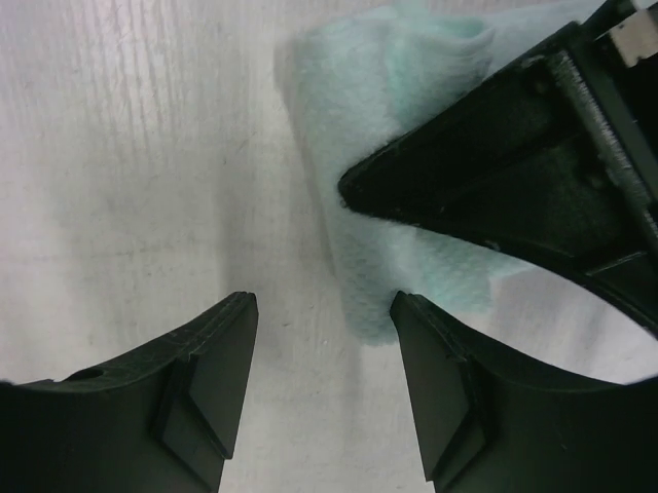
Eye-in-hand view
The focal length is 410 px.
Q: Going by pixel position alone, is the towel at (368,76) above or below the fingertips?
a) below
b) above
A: b)
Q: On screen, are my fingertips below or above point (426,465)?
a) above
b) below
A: a)
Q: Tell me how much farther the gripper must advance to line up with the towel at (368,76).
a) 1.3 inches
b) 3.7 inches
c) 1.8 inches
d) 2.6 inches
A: d)
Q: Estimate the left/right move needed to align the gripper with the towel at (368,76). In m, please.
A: 0.019 meters to the right.
